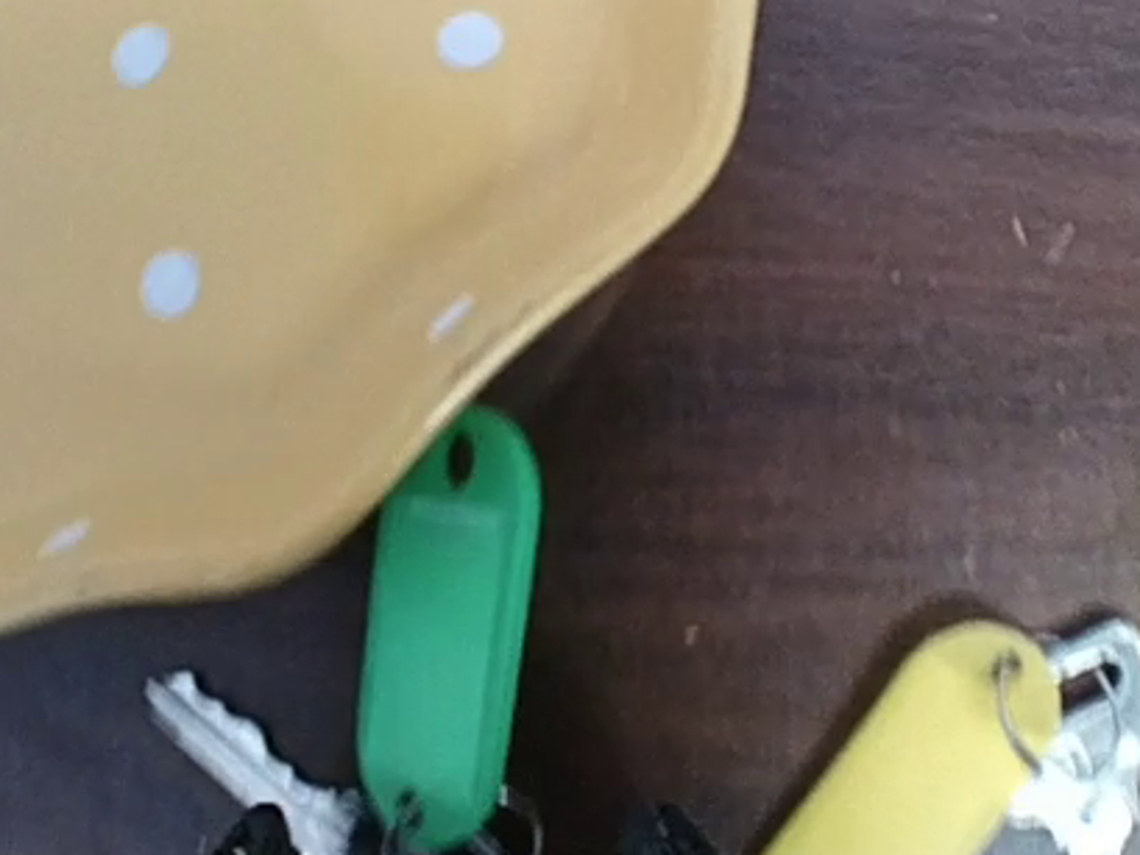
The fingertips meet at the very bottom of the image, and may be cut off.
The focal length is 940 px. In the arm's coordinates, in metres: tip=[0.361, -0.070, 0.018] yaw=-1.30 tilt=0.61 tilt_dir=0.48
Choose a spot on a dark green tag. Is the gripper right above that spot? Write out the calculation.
Dark green tag: pixel (450, 633)
Where the gripper would land: (468, 839)
Gap right in the picture: about -0.003 m
Gap up in the picture: about 0.025 m
Picture right, in the arm's axes = (cos(yaw), sin(yaw)) = (cos(-1.30), sin(-1.30)) = (0.267, -0.964)
Picture up, in the arm's axes = (-sin(yaw), cos(yaw)) = (0.964, 0.267)
Move = gap right * picture right + gap up * picture up = -0.003 * (0.267, -0.964) + 0.025 * (0.964, 0.267) = (0.023, 0.010) m
New position = tip + move = (0.361, -0.070) + (0.023, 0.010) = (0.384, -0.060) m
Length of the move = sqrt(0.023^2 + 0.010^2) = 0.025 m
Lined up (within 0.02 m)? 0.025 >= 0.02, so no
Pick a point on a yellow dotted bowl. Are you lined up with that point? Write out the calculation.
Yellow dotted bowl: pixel (154, 90)
Where the gripper would land: (468, 839)
Gap right in the picture: about -0.036 m
Gap up in the picture: about 0.087 m
Picture right, in the arm's axes = (cos(yaw), sin(yaw)) = (cos(-1.30), sin(-1.30)) = (0.267, -0.964)
Picture up, in the arm's axes = (-sin(yaw), cos(yaw)) = (0.964, 0.267)
Move = gap right * picture right + gap up * picture up = -0.036 * (0.267, -0.964) + 0.087 * (0.964, 0.267) = (0.074, 0.058) m
New position = tip + move = (0.361, -0.070) + (0.074, 0.058) = (0.435, -0.012) m
Length of the move = sqrt(0.074^2 + 0.058^2) = 0.094 m
Lined up (within 0.02 m)? 0.094 >= 0.02, so no
